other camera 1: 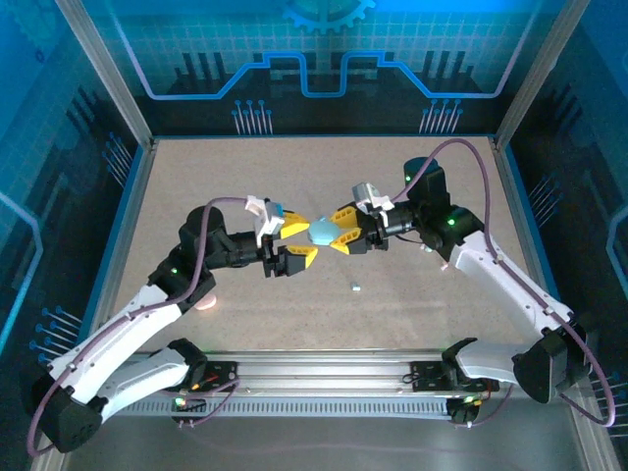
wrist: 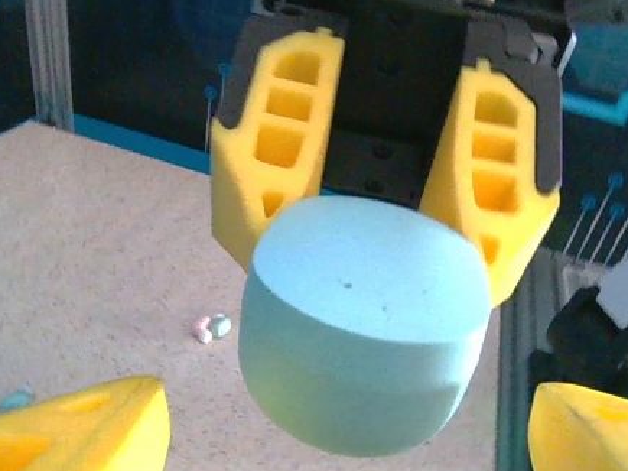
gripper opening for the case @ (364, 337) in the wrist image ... 3.6 centimetres
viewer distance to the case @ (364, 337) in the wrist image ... 7.3 centimetres
